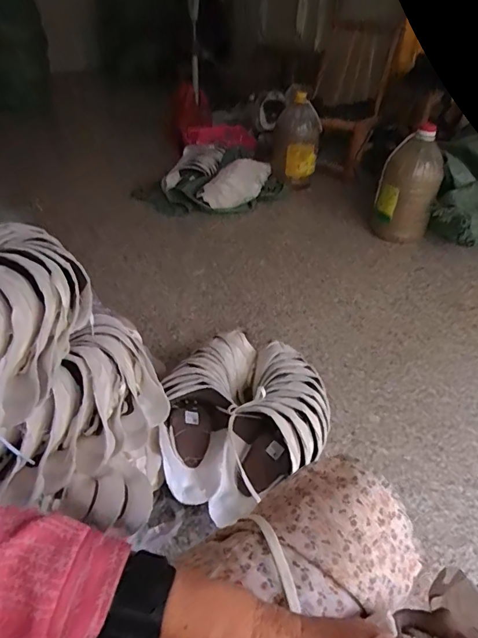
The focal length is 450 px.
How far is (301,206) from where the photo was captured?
1.767 metres

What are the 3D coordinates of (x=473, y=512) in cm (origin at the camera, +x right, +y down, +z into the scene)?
(44.4, 36.6, 84.8)

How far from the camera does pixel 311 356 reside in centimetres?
112.7

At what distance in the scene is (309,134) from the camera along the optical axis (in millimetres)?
1791

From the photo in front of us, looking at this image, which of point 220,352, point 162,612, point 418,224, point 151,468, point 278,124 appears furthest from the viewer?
point 278,124

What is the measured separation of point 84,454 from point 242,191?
51.01 inches

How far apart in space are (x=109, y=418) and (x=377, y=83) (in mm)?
2111

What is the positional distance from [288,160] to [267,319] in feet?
2.953

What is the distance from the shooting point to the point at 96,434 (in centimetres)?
64.9

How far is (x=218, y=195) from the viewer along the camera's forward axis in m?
1.642

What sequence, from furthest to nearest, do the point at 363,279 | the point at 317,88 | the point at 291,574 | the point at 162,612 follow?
1. the point at 317,88
2. the point at 363,279
3. the point at 291,574
4. the point at 162,612

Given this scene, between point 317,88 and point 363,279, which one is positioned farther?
point 317,88

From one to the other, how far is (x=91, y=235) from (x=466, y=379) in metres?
1.057

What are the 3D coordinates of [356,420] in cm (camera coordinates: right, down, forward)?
(26.5, 22.7, 100.4)

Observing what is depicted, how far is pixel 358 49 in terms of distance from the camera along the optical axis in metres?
2.101

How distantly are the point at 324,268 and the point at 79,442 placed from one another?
3.274ft

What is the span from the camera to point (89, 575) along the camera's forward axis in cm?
25.6

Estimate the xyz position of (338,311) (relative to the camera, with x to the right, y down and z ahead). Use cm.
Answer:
(28.4, -2.2, 127.6)

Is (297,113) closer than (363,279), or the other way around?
(363,279)

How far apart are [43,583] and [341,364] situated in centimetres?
94.6

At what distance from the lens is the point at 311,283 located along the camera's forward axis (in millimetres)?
1367

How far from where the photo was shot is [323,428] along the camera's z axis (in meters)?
0.831
